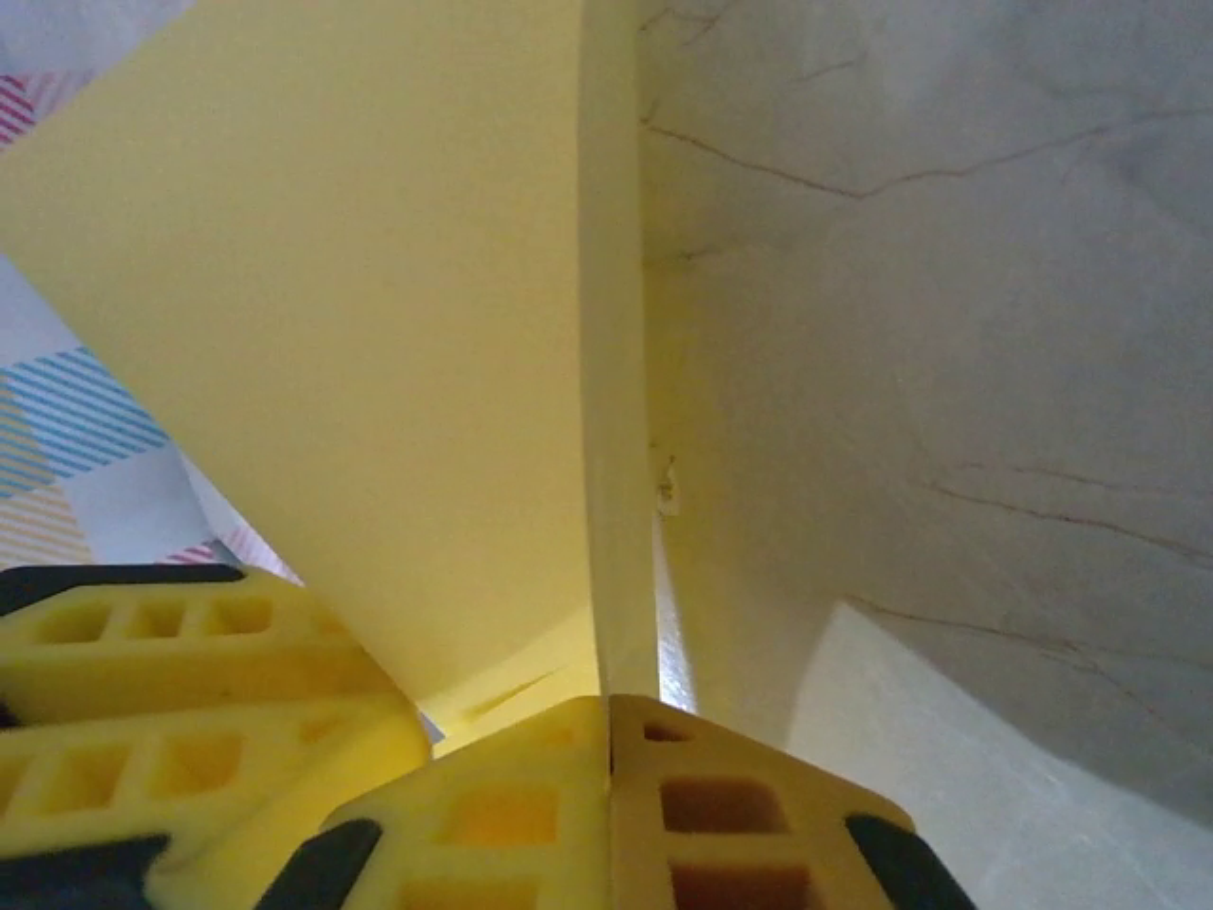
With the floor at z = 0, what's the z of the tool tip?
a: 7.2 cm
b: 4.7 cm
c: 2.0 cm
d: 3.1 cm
d
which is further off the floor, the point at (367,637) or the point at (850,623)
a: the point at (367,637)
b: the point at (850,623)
a
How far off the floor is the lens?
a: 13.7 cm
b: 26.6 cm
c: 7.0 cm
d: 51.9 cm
c
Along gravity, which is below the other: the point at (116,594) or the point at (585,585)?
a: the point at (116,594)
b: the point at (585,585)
b
